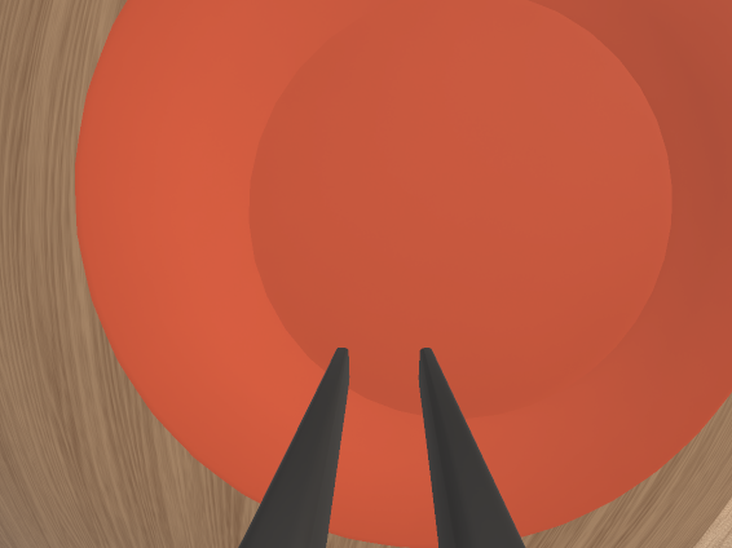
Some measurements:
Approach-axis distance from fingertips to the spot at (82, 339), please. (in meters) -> 0.041 m
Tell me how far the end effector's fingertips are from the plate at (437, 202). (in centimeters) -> 5.1 cm
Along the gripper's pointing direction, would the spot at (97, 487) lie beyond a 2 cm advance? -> yep
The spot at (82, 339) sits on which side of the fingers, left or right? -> left
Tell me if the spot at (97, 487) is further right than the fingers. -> nope
